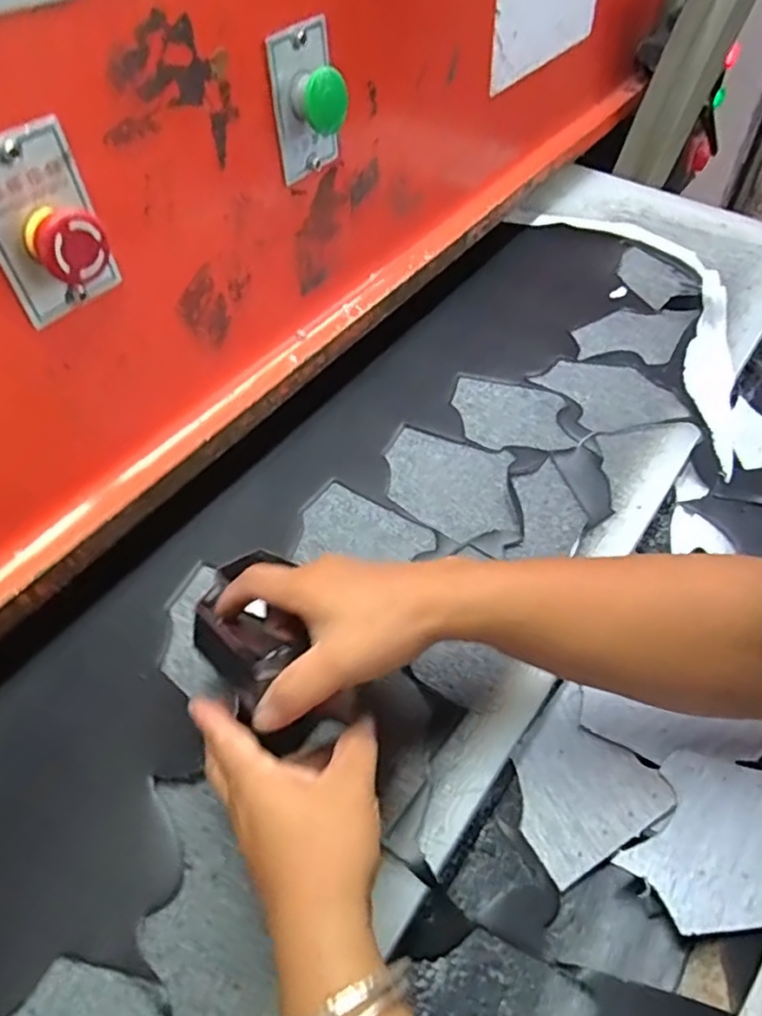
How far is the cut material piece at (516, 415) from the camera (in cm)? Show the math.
Endpoints: (461, 422), (580, 439)
Real size ≈ 11.7 cm
Size in pixels = sqrt((580 - 461)^2 + (439 - 422)^2) = 120 px
Focal length ≈ 650 px
Distance = focal length * real size / size in pixels = 650 * 11.7 / 120 = 63.4 cm
